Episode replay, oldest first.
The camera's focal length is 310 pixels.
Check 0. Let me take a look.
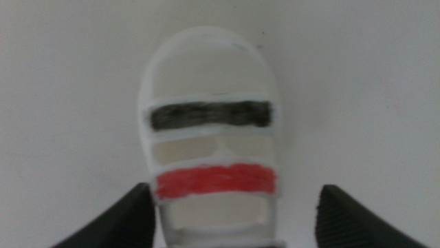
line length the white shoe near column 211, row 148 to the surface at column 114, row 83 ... 5.7 cm
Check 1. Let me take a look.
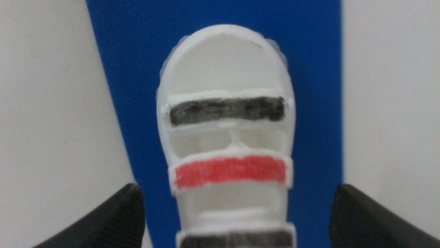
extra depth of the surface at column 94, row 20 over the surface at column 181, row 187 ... 3.7 cm
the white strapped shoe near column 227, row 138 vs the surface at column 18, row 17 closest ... The white strapped shoe near column 227, row 138
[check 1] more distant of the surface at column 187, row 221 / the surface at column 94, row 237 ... The surface at column 187, row 221
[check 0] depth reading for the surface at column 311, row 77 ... 13.6 cm
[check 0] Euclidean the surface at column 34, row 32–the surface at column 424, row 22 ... 16.3 cm
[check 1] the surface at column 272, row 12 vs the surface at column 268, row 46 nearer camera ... The surface at column 268, row 46
